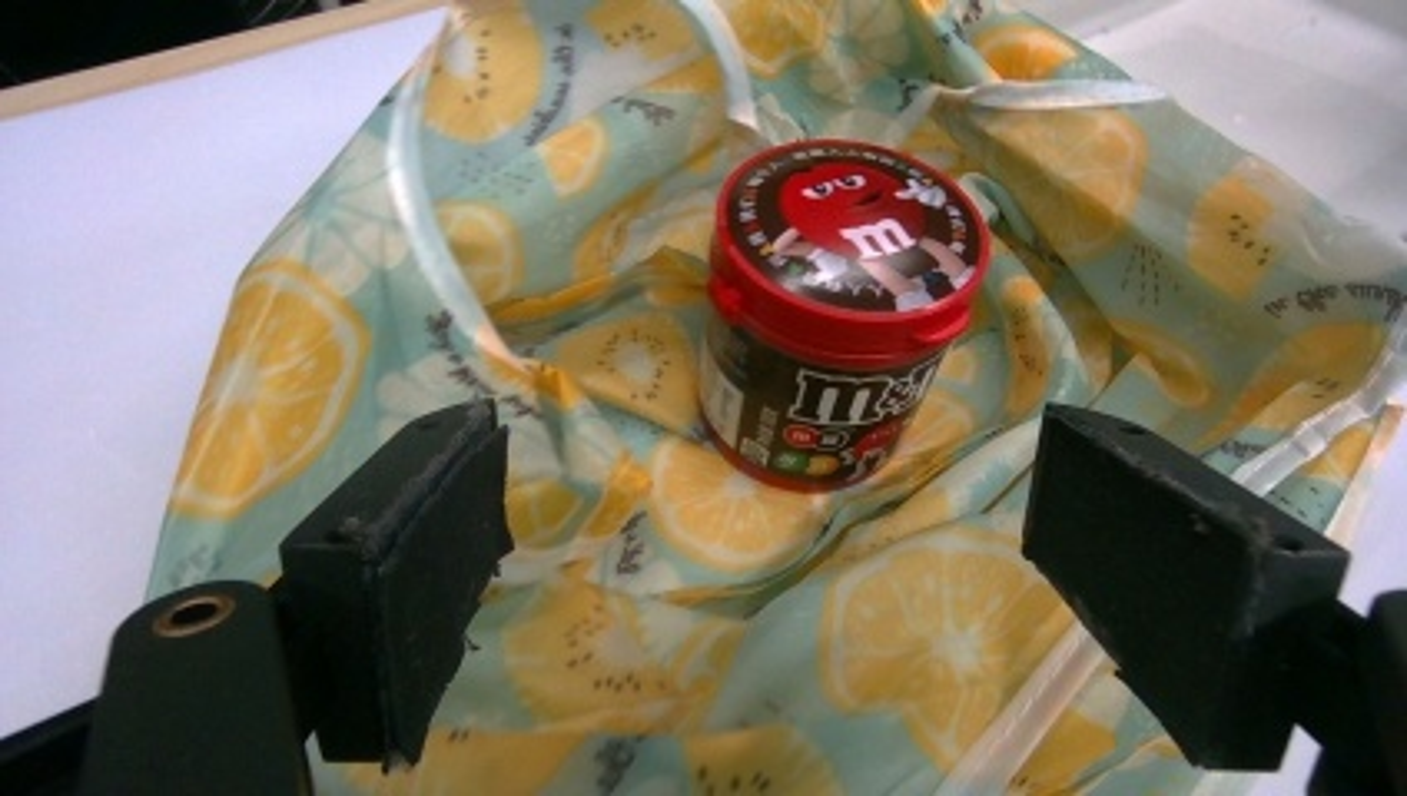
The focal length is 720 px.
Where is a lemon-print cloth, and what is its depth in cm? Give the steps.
Pixel: (744, 638)
Edge pixels: (204, 396), (1378, 396)
Size in the image = 1378 − 204 = 1174 px
Real size ≈ 23.0 cm
Distance = focal length × real size ÷ size in the image = 720 × 23.0 ÷ 1174 = 14.1 cm
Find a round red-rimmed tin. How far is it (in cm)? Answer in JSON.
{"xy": [851, 243], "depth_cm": 15.9}
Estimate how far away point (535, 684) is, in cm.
13.0
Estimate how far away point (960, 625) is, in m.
0.137
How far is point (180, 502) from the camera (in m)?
0.126
